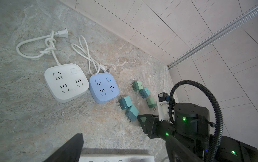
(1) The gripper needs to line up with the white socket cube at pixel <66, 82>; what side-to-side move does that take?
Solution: 163 millimetres to the left
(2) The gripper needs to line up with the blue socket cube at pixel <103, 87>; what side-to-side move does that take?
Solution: 70 millimetres to the left
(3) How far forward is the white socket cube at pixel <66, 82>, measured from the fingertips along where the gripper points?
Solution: 174 millimetres
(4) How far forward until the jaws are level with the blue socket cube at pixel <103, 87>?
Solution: 223 millimetres
